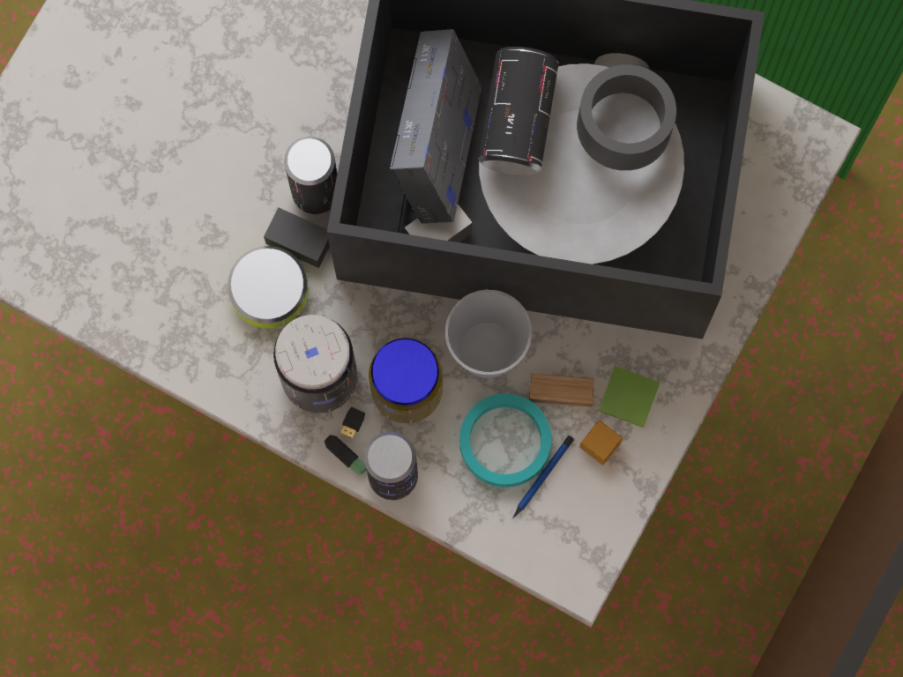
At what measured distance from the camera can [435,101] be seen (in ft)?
9.349

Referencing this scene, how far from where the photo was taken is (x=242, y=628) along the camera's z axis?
358.3 centimetres

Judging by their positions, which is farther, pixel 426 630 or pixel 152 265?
pixel 426 630

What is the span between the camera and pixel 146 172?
2975 millimetres

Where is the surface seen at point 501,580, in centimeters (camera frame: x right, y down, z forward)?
(6.6, 31.9, 359.5)

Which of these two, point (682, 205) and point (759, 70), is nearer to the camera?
point (682, 205)

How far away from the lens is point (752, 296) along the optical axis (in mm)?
2945

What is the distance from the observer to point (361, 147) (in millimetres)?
2852

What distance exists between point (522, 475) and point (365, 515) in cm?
75.8

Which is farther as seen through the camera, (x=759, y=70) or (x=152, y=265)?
(x=759, y=70)

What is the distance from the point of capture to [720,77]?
2979 mm

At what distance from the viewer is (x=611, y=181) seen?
2868mm

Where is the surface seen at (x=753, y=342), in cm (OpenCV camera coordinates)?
(40.5, 0.5, 365.6)

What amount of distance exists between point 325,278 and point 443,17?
309mm

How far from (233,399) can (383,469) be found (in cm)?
23.3

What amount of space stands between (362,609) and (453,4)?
1004 mm

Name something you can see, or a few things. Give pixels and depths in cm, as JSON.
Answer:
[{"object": "cube", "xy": [600, 442], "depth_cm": 288.2}]

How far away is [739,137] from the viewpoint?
2.752 meters
